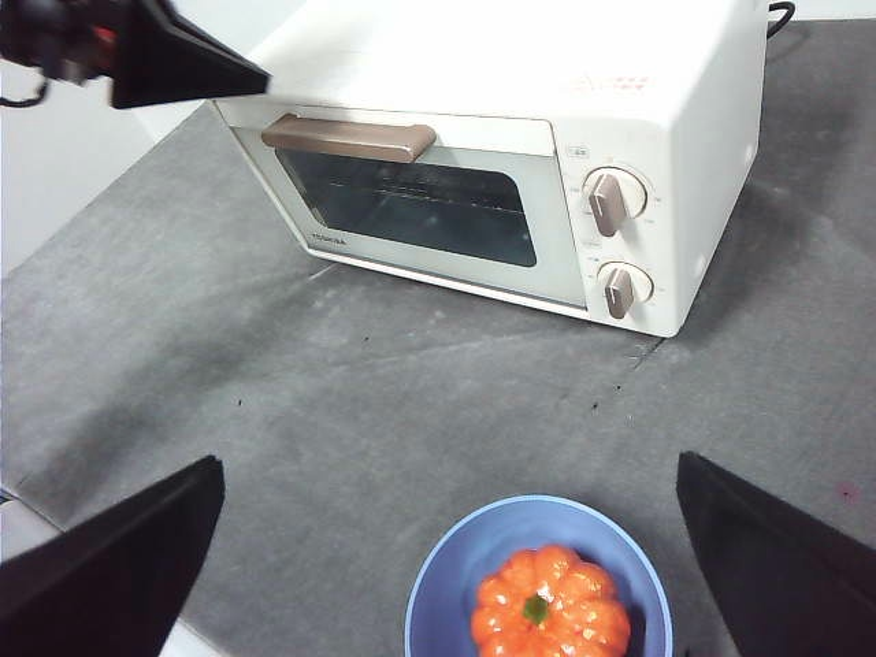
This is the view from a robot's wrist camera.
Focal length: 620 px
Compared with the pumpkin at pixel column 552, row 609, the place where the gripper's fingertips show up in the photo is higher.
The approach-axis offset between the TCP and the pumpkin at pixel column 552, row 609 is 13.6 cm.
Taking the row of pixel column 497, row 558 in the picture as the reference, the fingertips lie above it.
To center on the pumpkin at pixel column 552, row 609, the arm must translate right.
